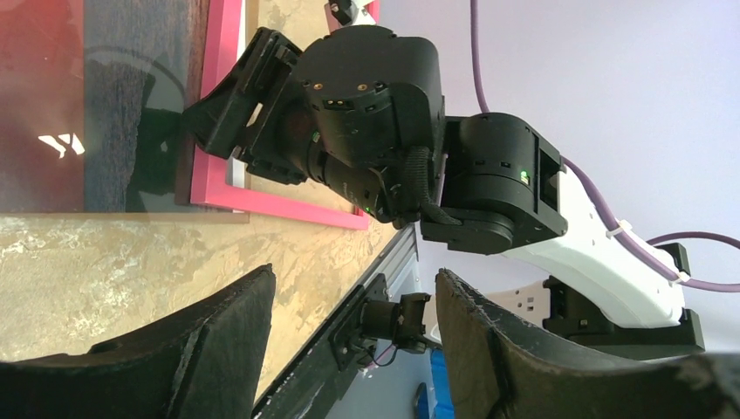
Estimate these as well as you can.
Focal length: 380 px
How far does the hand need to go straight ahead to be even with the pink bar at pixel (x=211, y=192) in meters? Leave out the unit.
0.156
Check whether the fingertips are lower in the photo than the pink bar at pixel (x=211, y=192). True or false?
True.
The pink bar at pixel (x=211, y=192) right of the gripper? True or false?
False.
